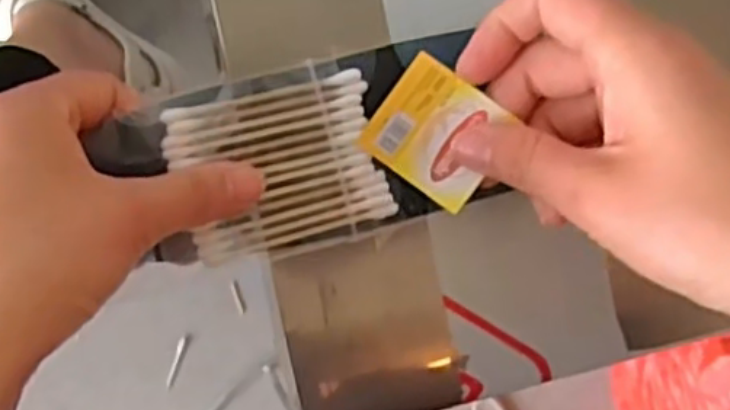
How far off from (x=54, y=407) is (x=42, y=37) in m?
0.333

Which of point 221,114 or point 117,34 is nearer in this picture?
point 221,114

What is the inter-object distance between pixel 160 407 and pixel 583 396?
39.8 cm

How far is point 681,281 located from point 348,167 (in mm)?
111

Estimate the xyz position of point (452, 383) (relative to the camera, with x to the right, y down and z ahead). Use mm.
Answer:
(31, 65, 329)

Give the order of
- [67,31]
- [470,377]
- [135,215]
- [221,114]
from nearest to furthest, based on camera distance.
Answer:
[135,215] → [221,114] → [470,377] → [67,31]

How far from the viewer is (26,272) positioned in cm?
22.2

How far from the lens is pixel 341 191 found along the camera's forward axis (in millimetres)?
306

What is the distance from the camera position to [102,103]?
0.284 meters

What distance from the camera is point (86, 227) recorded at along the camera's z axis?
0.781 ft

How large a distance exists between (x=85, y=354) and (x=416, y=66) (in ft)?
1.700

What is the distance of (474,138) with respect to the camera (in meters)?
0.296

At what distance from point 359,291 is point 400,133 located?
59mm

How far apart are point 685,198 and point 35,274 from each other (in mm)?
173

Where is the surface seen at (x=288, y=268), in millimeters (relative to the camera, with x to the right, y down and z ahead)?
(-27, 22, 307)

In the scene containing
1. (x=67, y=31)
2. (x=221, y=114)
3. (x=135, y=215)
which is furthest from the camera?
(x=67, y=31)

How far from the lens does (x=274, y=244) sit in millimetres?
306

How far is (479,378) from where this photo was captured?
0.330 metres

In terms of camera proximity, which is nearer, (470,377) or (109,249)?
(109,249)

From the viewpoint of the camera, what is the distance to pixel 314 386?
12.45 inches

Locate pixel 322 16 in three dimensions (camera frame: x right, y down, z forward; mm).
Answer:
(-15, -66, 304)

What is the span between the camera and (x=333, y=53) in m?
0.307

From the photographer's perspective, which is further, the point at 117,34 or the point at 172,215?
the point at 117,34
